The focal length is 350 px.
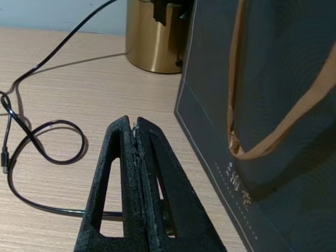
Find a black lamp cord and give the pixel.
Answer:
(41, 145)

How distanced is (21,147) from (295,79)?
0.308m

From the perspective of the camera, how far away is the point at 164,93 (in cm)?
53.9

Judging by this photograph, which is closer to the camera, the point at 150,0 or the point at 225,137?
the point at 225,137

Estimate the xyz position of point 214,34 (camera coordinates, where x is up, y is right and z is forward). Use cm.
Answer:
(8.9, 4.3, 36.3)

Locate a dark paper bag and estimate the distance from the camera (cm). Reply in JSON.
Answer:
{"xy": [327, 123], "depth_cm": 24.4}

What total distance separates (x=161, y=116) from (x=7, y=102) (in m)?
0.216

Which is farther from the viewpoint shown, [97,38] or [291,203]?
[97,38]

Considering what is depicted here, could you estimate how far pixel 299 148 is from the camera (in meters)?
0.272

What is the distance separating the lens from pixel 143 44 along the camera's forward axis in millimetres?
557

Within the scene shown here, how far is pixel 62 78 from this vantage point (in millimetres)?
532

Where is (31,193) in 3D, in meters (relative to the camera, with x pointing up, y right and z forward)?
(-0.073, -0.148, 0.362)

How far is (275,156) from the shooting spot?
0.984ft

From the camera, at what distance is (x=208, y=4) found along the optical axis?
363 mm

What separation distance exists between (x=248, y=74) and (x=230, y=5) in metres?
0.065

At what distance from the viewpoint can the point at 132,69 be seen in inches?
22.73

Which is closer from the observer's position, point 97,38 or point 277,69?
point 277,69

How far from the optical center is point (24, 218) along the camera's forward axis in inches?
13.26

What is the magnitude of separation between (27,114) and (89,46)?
8.21 inches
